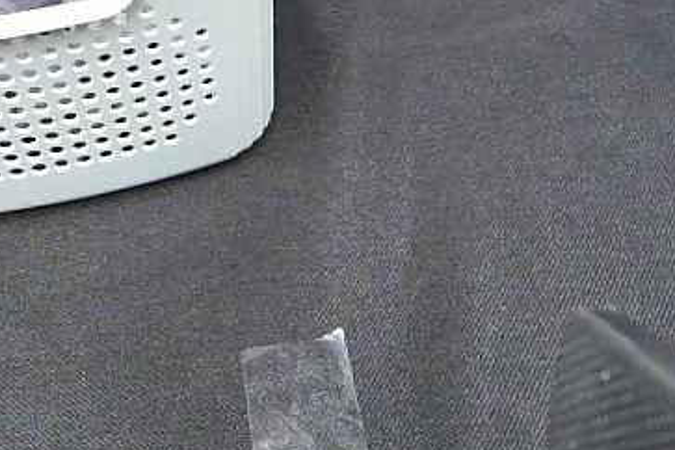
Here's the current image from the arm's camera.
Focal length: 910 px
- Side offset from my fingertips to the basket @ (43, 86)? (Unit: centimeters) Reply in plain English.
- Seen from the wrist camera, the basket @ (43, 86) is offset from the fingertips by 7.6 centimeters left.
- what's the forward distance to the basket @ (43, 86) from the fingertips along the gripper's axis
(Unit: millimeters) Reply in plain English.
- The remaining forward travel before the fingers are even with the basket @ (43, 86) is 265 millimeters.
